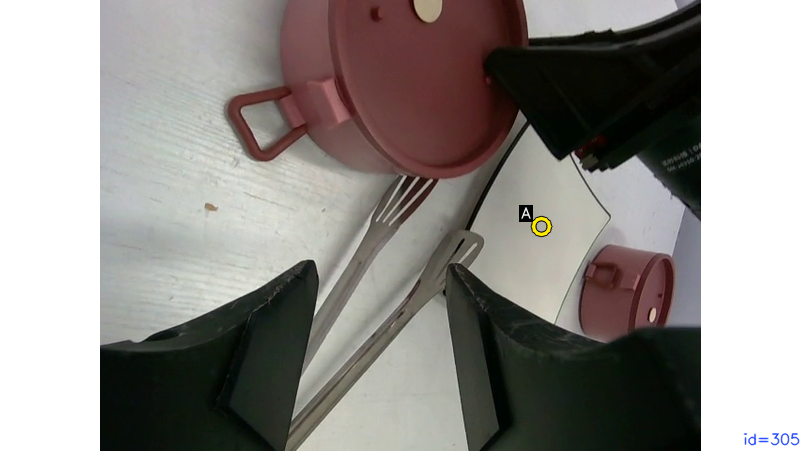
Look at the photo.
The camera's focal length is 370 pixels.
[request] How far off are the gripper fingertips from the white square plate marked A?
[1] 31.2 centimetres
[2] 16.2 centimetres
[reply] [1] 31.2 centimetres
